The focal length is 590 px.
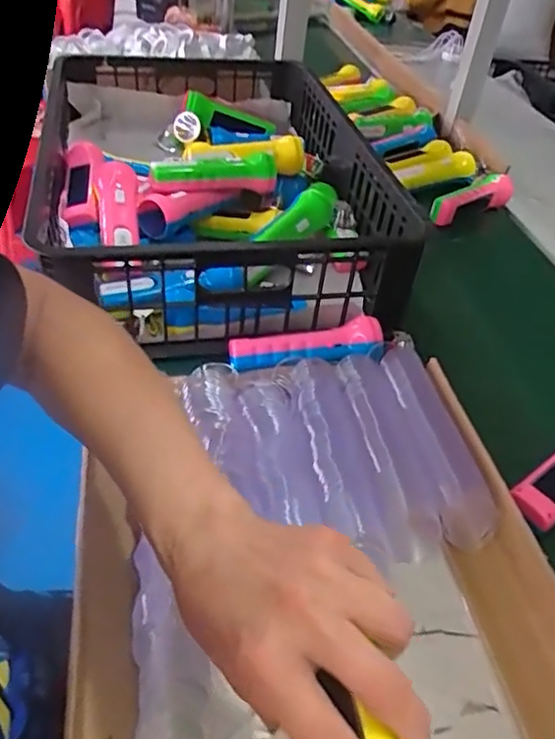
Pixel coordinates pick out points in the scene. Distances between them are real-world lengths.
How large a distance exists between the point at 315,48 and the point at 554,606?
61.69 inches

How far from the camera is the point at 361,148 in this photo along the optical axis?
0.720m

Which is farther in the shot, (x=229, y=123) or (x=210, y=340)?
(x=229, y=123)

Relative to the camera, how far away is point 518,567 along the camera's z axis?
440 mm

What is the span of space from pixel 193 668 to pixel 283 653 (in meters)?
0.183

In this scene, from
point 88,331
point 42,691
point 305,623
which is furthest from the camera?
point 42,691

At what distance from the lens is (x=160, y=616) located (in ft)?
1.308

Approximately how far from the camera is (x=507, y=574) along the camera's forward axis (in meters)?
0.445

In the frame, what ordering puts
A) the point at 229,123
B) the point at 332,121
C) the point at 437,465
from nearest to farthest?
the point at 437,465
the point at 332,121
the point at 229,123

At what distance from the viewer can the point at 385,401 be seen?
55.6 cm

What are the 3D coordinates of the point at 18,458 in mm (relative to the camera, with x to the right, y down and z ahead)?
(-232, 80, 527)

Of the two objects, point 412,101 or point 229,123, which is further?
point 412,101

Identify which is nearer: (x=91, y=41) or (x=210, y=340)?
(x=210, y=340)

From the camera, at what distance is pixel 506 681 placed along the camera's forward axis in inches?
16.10

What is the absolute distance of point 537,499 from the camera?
19.65 inches

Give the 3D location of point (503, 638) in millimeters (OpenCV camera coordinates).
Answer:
(163, 195, 426)

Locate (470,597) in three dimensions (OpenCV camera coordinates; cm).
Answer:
(14.8, 17.6, 45.2)

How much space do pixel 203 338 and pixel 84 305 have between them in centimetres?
23.6

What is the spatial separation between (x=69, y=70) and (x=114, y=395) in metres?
0.715

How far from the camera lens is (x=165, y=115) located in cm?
89.1

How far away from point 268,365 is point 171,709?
312 mm

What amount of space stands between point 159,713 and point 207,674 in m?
0.036

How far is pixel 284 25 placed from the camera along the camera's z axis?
95.2 centimetres
